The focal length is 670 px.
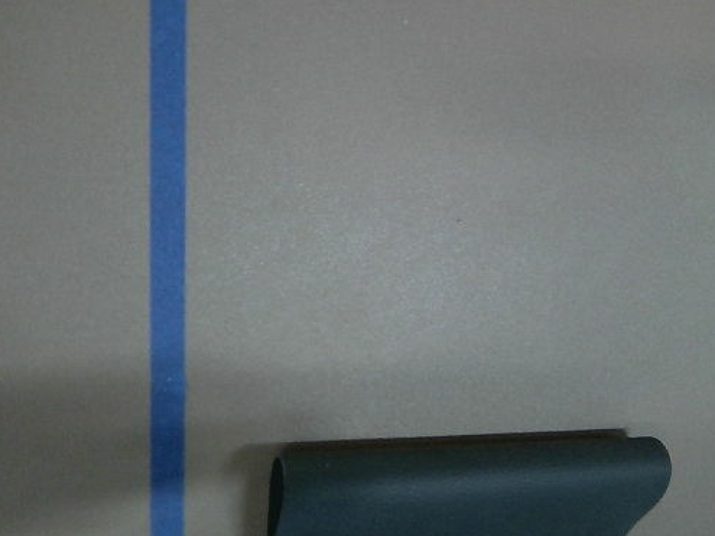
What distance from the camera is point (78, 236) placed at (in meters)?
0.18

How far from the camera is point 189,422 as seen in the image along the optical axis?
0.659ft

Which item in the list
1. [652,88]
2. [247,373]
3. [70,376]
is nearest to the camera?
[70,376]

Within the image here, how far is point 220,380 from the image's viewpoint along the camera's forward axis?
0.668 ft

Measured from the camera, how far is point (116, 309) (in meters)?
0.19

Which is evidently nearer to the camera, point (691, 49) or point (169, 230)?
point (169, 230)

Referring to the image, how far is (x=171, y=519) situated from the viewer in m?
0.20

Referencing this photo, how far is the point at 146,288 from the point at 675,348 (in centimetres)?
23.3

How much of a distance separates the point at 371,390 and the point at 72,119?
0.12m

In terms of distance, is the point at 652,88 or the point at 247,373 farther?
the point at 652,88

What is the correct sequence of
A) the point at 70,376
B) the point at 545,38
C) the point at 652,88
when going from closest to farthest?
the point at 70,376 < the point at 545,38 < the point at 652,88

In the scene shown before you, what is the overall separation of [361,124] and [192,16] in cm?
6.0

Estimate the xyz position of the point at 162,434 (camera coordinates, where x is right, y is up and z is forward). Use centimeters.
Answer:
(-5.7, -4.9, 19.8)

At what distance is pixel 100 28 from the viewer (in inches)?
6.99

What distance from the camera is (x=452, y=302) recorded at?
239 mm

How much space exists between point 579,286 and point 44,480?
20.0cm

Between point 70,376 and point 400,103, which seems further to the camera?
point 400,103

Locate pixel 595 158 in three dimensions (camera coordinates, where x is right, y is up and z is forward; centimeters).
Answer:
(9.5, 4.4, 26.3)

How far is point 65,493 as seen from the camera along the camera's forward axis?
18.7 cm

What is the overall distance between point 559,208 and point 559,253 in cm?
1.8

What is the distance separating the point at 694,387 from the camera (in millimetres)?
308

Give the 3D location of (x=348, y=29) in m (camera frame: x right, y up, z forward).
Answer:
(-0.003, 0.075, 0.209)
